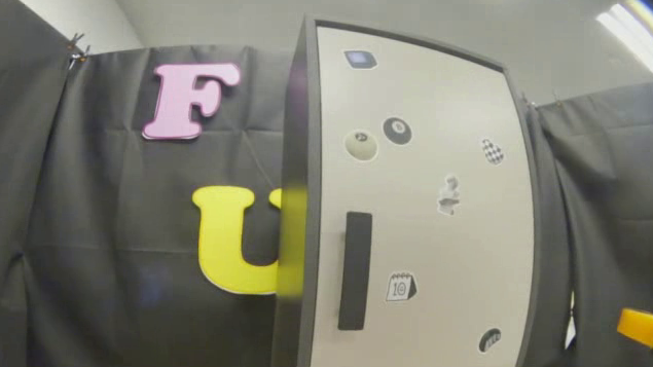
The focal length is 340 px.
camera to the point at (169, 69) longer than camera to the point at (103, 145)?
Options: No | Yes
Yes
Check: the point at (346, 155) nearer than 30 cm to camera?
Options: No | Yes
No
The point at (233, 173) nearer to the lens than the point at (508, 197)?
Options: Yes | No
No
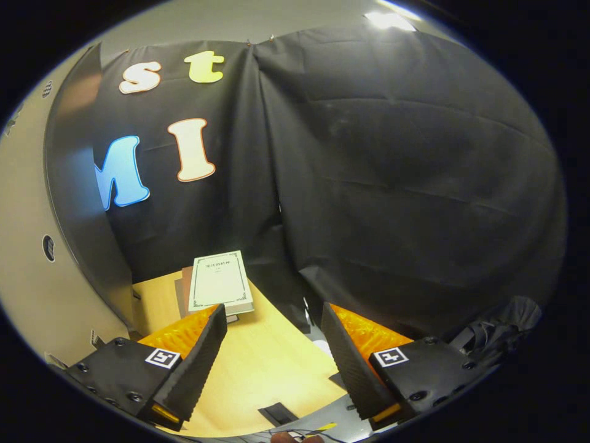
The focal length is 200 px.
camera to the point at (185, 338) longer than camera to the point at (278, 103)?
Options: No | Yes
No
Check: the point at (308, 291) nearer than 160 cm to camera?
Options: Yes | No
Yes
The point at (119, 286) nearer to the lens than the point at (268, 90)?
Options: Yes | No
Yes
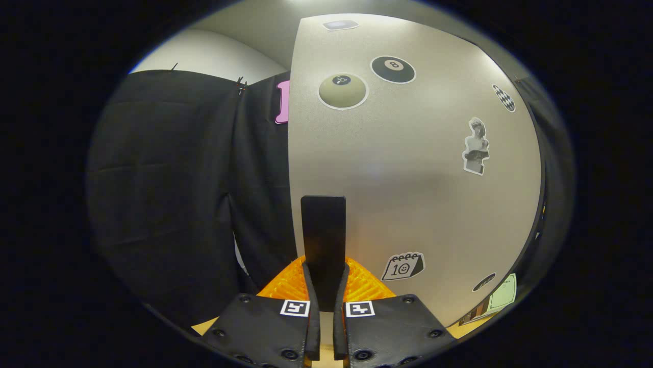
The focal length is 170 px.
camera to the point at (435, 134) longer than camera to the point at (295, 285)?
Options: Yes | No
Yes
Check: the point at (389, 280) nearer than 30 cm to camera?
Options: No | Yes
Yes
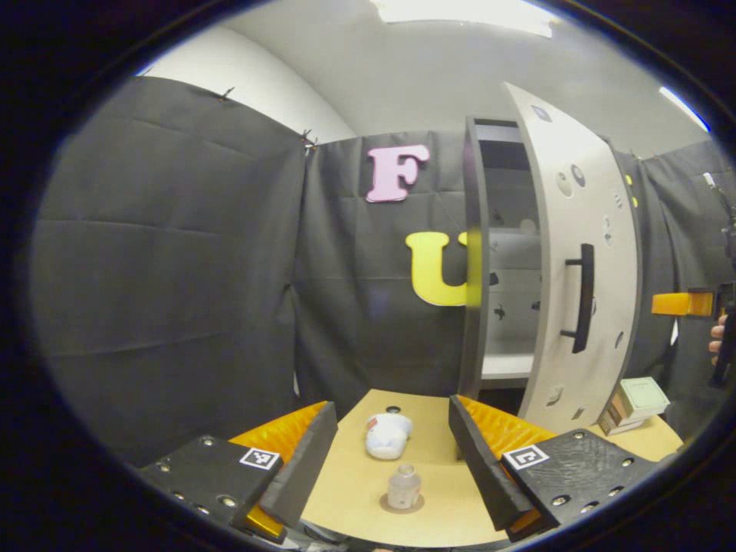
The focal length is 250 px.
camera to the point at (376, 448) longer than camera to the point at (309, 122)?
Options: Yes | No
No
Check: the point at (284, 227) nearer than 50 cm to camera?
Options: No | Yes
No
